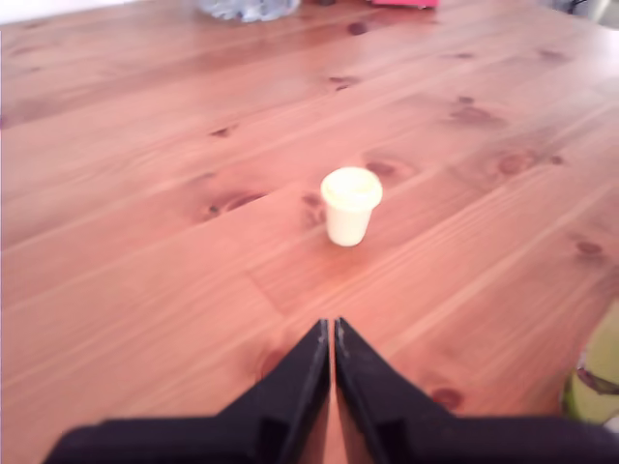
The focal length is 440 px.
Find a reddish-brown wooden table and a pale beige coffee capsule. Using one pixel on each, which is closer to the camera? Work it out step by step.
Reddish-brown wooden table: at (145, 242), depth ≈ 27.8 cm
Pale beige coffee capsule: at (350, 206), depth ≈ 25.3 cm
Compare the depths: 25.3 < 27.8
Closer: pale beige coffee capsule
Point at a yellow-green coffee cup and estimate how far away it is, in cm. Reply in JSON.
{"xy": [596, 379], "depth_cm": 18.4}
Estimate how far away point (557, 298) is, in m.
0.262
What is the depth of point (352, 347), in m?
0.107
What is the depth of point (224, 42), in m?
0.502
